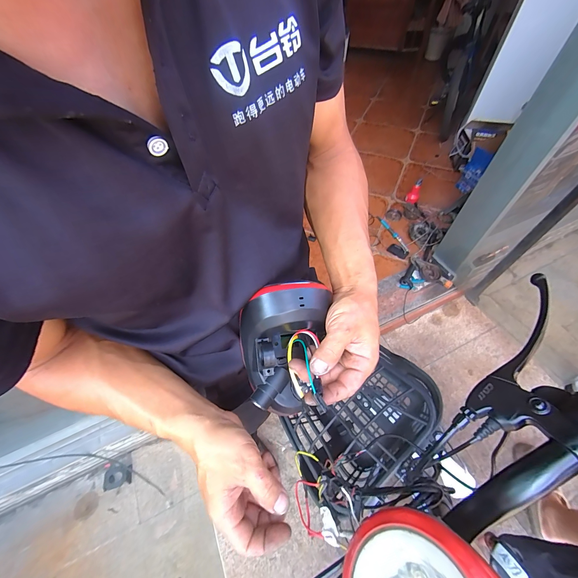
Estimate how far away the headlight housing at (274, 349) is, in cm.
31.2
